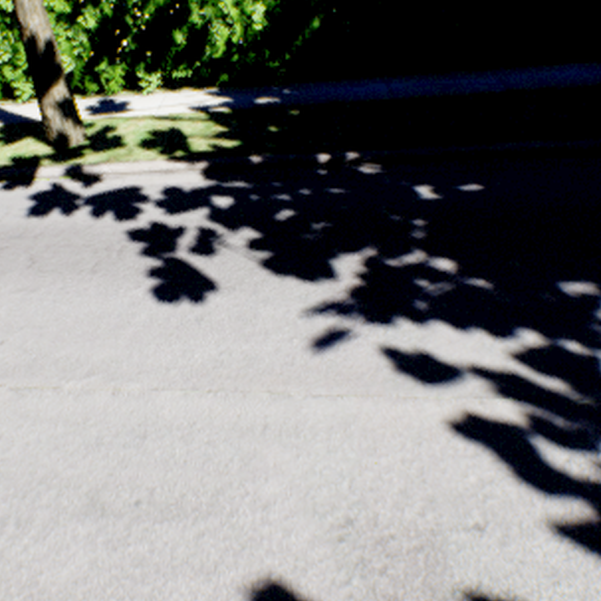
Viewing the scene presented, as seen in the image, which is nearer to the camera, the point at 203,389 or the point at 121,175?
the point at 203,389

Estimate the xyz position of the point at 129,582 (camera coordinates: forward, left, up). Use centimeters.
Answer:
(418, 113, -180)

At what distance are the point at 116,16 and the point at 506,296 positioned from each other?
28.0 ft

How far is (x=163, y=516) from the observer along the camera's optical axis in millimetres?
4545

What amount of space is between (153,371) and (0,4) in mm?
8852

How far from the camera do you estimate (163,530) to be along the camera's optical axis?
446cm

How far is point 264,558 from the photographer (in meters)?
4.34

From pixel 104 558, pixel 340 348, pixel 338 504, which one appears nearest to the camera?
pixel 104 558

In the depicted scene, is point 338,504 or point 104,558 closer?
point 104,558

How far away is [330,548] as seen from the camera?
4.41 meters

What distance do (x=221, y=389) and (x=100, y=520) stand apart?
1472 mm

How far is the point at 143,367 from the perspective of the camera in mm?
5716

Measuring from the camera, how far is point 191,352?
5.88 metres

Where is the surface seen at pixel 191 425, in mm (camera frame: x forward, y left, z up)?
(5189, 916, -994)

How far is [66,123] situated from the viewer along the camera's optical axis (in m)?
9.43

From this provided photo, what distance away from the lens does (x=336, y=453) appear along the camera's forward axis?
16.4 ft

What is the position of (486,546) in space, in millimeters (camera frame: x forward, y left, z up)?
(4455, -1102, -1507)

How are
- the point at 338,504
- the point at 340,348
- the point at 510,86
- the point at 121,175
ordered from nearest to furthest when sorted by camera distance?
the point at 338,504 < the point at 340,348 < the point at 121,175 < the point at 510,86

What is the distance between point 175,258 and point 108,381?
199 cm

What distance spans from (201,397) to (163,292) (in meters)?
1.61

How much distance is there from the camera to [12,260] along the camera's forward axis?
7190mm

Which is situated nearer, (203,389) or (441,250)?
(203,389)

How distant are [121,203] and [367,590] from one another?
5796 millimetres
